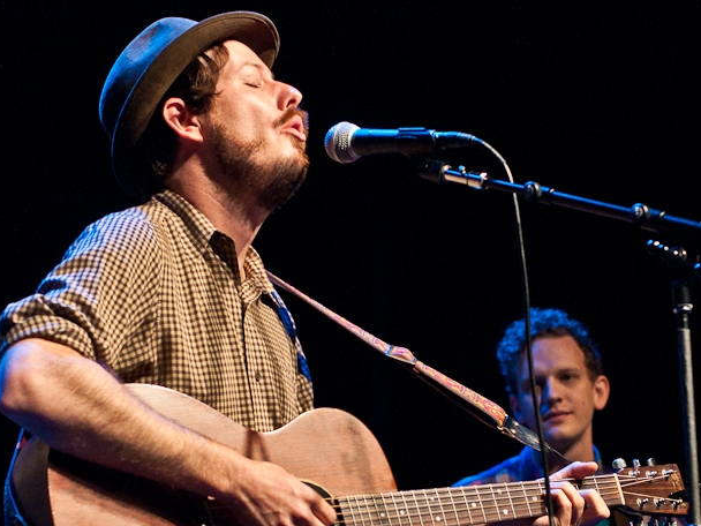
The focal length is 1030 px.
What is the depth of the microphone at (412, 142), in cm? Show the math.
Opposite edges: (323, 141), (482, 141)
Physical size parallel to the image plane ≈ 37.0 cm
Apparent size = 482 - 323 = 159 px
Distance = focal length × physical size / apparent size = 1030 × 37.0 / 159 = 239.7 cm
